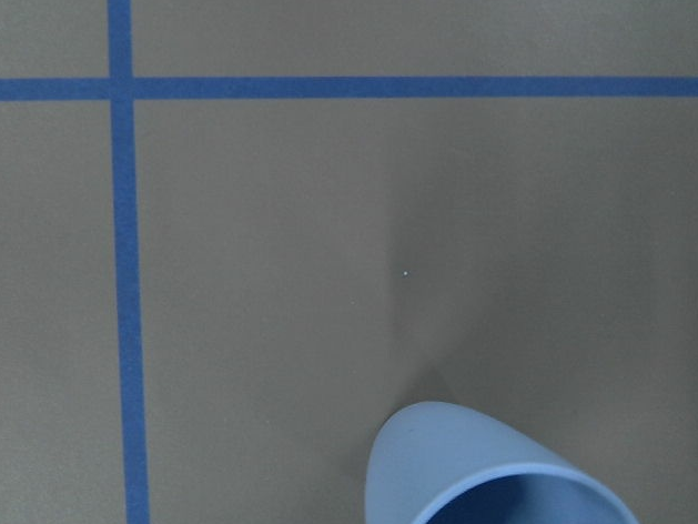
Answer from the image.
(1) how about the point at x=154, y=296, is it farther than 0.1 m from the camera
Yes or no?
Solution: yes
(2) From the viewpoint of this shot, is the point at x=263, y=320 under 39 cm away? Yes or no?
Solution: yes
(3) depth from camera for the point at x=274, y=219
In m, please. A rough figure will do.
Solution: 0.24 m
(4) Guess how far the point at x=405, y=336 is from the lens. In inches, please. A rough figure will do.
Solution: 10 in
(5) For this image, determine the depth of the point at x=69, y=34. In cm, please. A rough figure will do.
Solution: 23 cm
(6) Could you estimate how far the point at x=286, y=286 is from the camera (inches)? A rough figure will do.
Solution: 9 in
